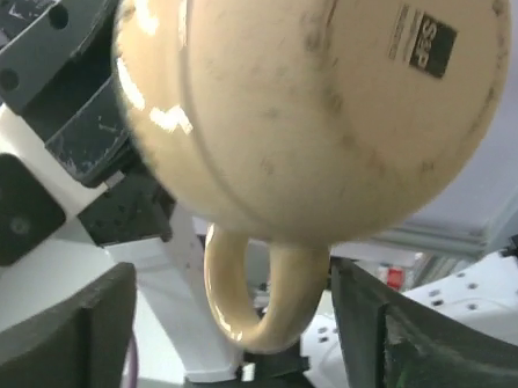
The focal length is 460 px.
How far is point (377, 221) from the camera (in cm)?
10.6
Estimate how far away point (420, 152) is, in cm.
10.1
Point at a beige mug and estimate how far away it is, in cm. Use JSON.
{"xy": [311, 82], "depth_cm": 8.4}
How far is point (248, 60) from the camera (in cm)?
8.5
